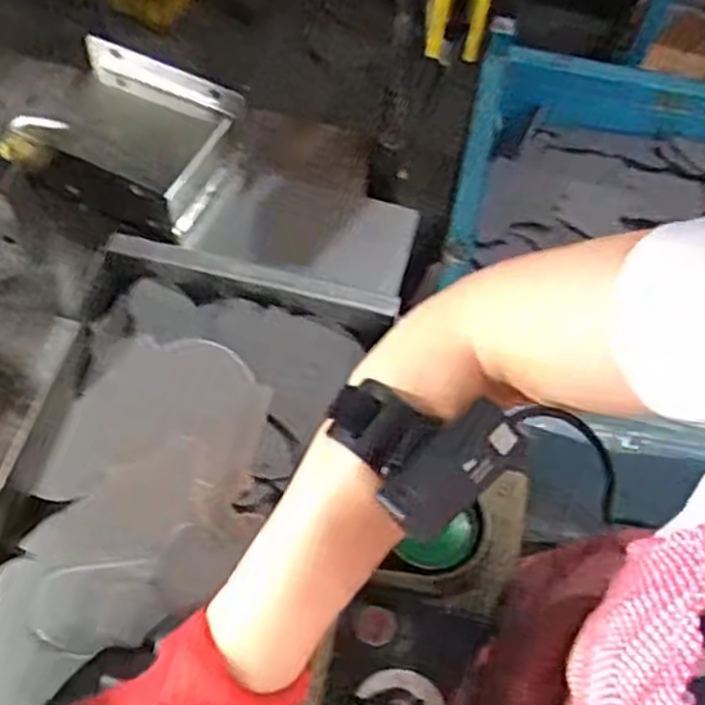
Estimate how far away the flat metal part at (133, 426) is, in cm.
54.2
